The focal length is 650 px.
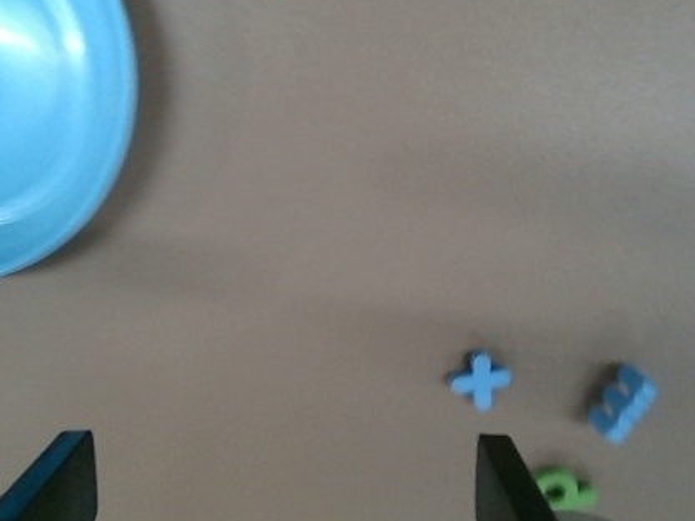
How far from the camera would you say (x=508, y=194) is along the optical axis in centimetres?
32.0

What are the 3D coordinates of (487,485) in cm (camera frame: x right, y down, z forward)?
(3.0, 4.8, 14.3)

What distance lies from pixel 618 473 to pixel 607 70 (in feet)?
0.700

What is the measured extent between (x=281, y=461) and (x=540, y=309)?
0.524 feet

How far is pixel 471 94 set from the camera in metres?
0.308

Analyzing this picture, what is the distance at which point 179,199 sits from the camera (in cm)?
31.8

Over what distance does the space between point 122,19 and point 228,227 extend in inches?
4.27

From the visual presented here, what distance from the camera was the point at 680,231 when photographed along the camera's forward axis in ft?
1.070

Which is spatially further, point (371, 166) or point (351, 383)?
point (351, 383)

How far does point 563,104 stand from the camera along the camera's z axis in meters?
0.310

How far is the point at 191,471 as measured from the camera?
1.169 feet

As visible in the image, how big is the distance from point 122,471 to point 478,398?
19.6cm

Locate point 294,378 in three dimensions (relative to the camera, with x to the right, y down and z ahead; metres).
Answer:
(-0.028, 0.062, 0.343)

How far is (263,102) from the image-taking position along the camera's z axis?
307 mm

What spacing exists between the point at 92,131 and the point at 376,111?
13.5cm

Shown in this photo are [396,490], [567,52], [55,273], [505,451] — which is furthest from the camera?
[396,490]

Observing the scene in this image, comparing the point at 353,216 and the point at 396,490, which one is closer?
the point at 353,216

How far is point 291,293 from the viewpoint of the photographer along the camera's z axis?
331mm

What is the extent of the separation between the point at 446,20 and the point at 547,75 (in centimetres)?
5.5

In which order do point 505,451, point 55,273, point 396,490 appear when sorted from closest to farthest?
point 505,451 → point 55,273 → point 396,490

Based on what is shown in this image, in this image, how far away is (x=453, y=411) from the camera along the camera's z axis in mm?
350

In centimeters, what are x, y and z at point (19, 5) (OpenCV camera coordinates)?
(-15.3, -11.9, 28.9)

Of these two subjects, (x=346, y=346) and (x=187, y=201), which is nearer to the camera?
(x=187, y=201)
